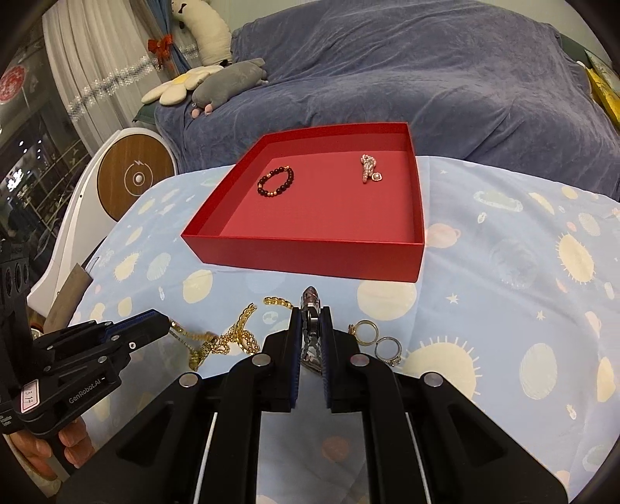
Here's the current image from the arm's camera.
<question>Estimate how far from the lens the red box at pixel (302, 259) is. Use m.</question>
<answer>0.205</answer>
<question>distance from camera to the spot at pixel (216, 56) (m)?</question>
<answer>1.173</answer>
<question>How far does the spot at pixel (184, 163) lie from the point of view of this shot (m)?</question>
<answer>1.066</answer>
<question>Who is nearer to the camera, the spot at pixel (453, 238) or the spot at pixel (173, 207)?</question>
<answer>spot at pixel (453, 238)</answer>
